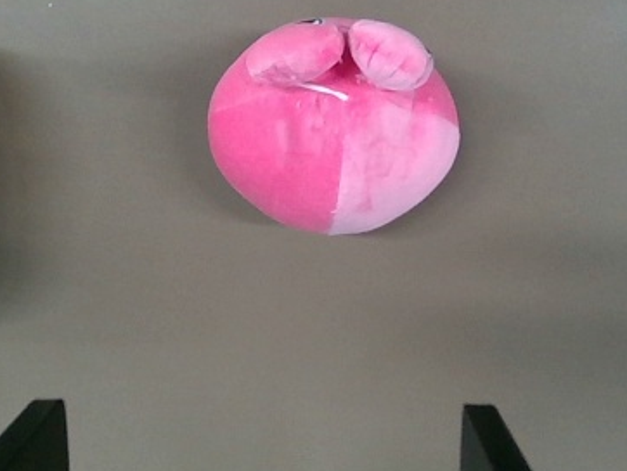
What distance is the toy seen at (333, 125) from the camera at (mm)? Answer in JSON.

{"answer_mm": 436}

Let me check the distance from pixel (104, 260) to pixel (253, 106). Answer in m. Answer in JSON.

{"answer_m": 0.246}

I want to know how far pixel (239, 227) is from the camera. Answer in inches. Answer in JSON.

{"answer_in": 23.7}

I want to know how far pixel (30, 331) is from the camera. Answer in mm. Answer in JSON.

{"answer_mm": 637}

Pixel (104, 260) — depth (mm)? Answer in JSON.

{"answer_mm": 615}

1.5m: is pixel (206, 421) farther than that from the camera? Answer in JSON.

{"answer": false}

